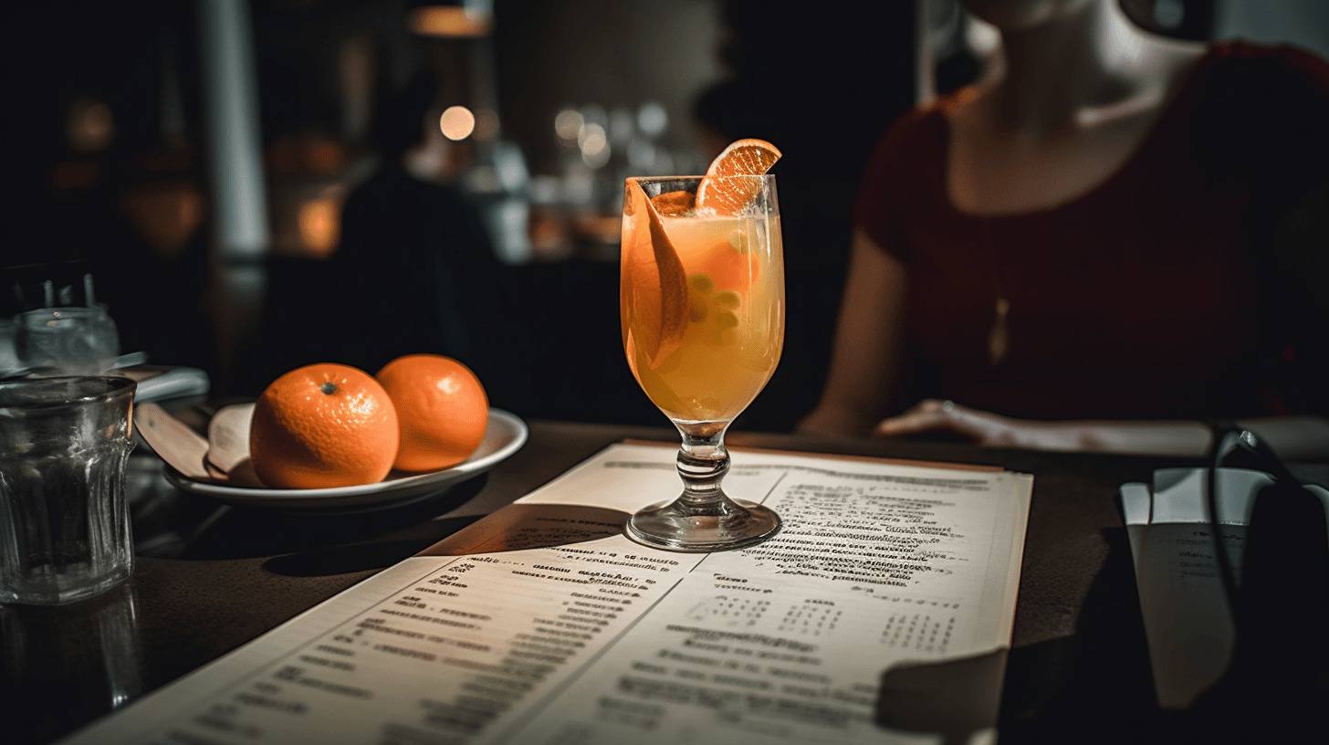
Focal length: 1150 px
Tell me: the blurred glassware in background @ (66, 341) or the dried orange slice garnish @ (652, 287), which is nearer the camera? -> dried orange slice garnish
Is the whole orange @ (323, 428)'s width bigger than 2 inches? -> yes
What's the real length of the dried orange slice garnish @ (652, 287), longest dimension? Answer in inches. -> 3.5
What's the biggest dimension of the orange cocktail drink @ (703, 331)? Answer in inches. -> 7.8
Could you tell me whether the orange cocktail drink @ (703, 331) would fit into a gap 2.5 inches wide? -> no
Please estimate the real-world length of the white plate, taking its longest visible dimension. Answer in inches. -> 6.8
